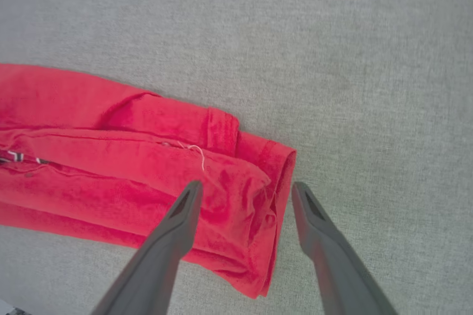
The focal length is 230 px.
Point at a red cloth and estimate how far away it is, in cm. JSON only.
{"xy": [86, 166], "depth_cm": 16.7}
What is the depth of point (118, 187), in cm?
16.9
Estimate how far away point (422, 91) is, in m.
0.152
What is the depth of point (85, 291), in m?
0.196
